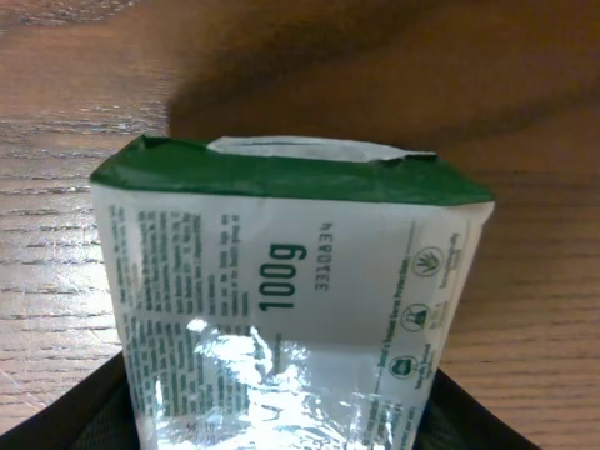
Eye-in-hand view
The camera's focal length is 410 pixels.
Q1. Quick one: depth of the point at x=394, y=104 (cm)? Round it.
A1. 8

Q2. dist the point at x=91, y=20 to the point at x=394, y=104 (cm)? Round it.
A2. 6

Q3. please estimate depth for the point at x=509, y=320
Answer in cm. Round it.
A3. 10

